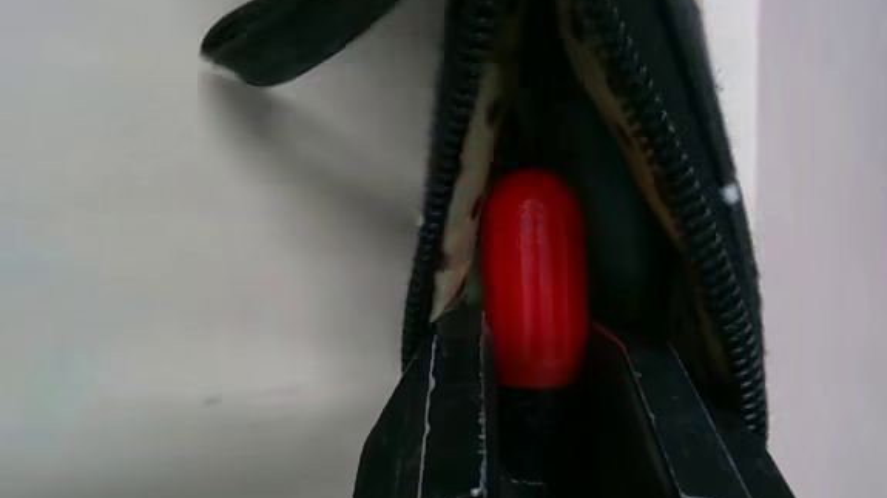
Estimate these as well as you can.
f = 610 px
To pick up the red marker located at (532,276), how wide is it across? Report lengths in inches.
0.6
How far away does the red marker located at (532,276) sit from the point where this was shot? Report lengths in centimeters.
8.6
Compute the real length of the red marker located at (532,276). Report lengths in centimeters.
3.2
